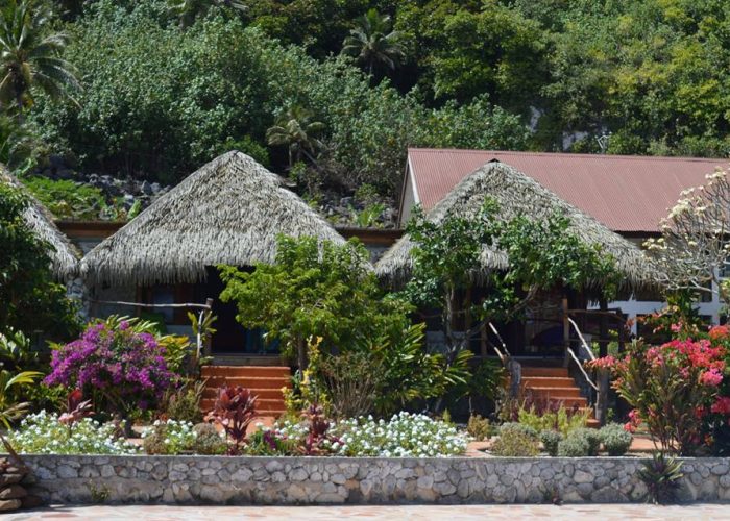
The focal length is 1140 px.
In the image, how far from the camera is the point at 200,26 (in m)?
46.3

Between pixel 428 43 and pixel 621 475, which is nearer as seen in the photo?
pixel 621 475

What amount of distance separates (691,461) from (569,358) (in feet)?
21.3

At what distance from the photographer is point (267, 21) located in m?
47.7

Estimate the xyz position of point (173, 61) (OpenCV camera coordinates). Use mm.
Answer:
(-7028, -7296, 41688)

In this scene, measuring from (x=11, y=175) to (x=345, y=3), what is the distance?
3064cm

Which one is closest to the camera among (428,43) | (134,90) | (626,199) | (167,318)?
(167,318)

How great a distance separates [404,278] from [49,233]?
605 cm

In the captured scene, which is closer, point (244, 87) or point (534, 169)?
point (534, 169)

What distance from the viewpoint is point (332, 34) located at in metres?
49.5

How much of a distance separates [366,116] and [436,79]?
5.69 metres

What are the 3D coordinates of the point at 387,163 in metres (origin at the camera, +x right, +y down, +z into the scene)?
(0.79, -3.45, 40.16)

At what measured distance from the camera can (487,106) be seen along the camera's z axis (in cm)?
4319

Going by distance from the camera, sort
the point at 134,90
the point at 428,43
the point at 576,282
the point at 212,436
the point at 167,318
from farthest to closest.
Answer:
the point at 428,43 > the point at 134,90 > the point at 167,318 > the point at 576,282 > the point at 212,436

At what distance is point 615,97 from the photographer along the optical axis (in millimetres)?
42562

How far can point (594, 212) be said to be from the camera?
25.1 metres

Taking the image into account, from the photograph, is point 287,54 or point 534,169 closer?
point 534,169

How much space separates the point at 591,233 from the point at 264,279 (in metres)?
6.06

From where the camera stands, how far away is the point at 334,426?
13.5m

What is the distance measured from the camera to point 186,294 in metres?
21.0

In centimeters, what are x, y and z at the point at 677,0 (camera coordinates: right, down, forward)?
(1300, -1083, 4725)

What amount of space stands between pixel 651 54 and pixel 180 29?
1946 centimetres

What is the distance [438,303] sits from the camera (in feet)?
59.3
